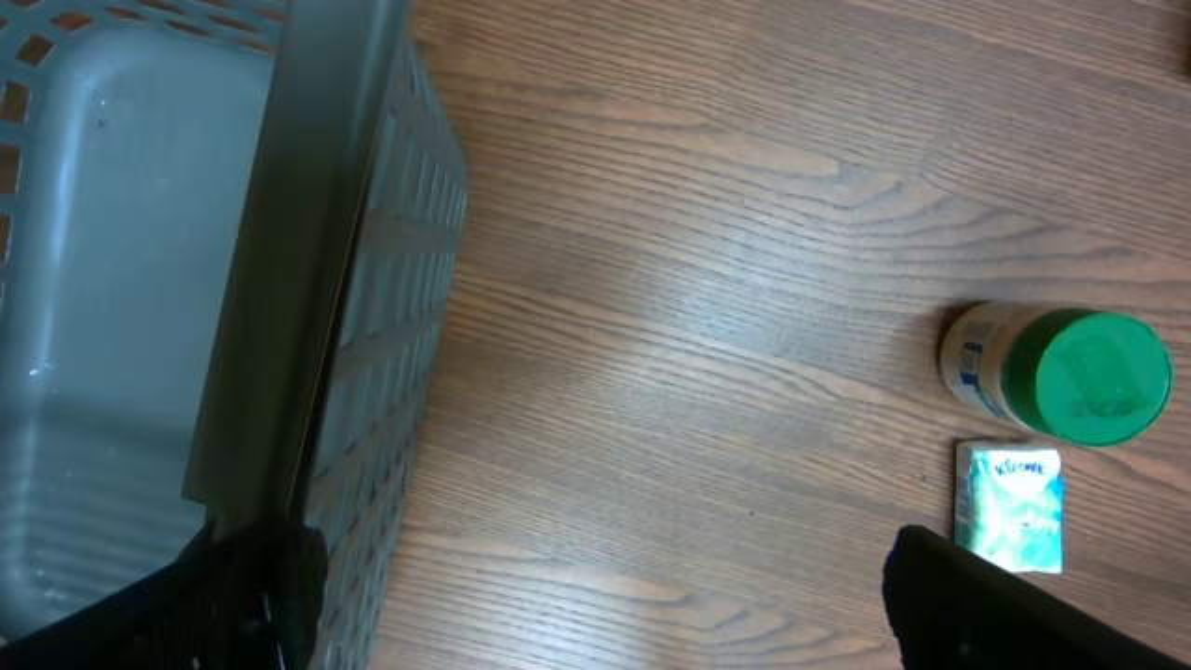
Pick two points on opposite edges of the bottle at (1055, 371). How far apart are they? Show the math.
Actual span ≈ 6.3 cm
Edges: (1047, 435), (1064, 308)
Span in pixels = √((1064 − 1047)² + (435 − 308)²) = 128 px
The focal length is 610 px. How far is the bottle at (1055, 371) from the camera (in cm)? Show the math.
Depth = focal length × actual span ÷ span in pixels = 610 × 6.3 ÷ 128 = 30.0 cm
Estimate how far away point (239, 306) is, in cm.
9.9
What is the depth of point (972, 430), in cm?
37.7
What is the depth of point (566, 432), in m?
0.38
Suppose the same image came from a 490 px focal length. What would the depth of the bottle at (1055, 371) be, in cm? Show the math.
Depth = focal length × actual span ÷ span in pixels = 490 × 6.3 ÷ 128 = 24.1 cm
